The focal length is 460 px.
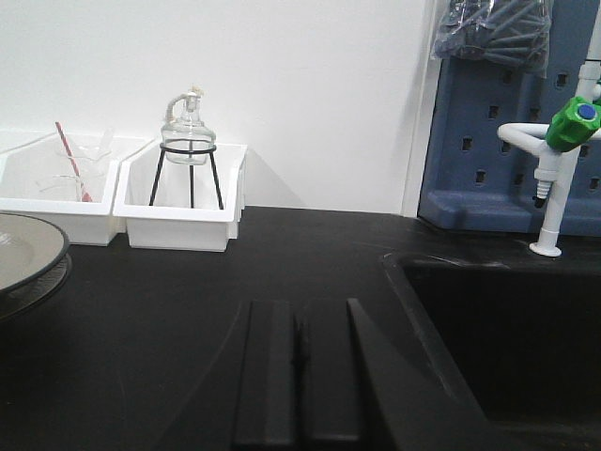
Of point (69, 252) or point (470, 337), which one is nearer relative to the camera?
point (69, 252)

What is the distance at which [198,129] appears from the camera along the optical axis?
671 mm

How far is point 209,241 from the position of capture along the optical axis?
2.091 feet

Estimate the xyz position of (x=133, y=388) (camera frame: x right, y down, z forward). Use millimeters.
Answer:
(-135, 144, 379)

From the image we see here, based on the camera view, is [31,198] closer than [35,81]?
Yes

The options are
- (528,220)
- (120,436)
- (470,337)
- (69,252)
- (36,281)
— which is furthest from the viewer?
(528,220)

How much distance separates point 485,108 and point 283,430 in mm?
805

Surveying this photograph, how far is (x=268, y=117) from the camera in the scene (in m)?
0.807

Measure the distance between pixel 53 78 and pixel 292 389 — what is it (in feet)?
2.742

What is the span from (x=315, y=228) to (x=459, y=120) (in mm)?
305

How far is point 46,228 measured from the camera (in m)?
0.498

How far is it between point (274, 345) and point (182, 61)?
752 millimetres

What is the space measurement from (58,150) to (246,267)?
371mm

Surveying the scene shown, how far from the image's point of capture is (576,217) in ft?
2.556

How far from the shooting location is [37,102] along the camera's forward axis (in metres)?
0.783

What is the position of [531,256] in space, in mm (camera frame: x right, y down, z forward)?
(352, 71, 714)

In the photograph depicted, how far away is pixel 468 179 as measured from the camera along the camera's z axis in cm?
82.5

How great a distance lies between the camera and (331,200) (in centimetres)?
86.0

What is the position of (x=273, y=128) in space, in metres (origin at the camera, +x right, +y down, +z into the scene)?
(-0.046, -0.144, 0.813)

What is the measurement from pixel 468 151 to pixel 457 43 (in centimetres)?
19.9

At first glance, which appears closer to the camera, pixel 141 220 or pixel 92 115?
pixel 141 220

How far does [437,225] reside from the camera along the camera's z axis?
77.9cm

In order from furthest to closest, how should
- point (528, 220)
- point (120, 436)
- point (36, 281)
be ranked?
point (528, 220), point (36, 281), point (120, 436)
